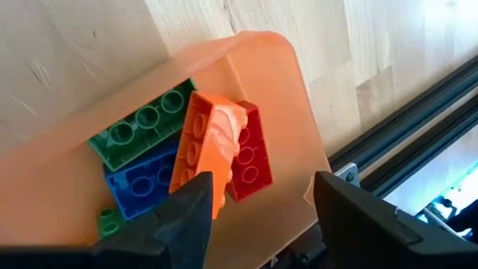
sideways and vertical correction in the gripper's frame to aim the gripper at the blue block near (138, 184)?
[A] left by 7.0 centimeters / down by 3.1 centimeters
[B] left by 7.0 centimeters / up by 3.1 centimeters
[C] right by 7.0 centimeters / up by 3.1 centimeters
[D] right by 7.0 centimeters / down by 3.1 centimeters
A
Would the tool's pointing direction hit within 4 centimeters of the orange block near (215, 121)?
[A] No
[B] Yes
B
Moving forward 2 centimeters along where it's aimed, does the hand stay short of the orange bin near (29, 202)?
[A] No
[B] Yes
B
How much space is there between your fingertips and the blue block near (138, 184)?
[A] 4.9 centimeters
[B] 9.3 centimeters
B
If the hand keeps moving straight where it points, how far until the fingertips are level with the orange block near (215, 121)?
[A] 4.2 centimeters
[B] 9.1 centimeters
A
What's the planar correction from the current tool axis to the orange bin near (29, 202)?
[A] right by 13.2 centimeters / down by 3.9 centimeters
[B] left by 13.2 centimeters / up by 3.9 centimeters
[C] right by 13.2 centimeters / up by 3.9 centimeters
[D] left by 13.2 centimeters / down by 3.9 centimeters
D
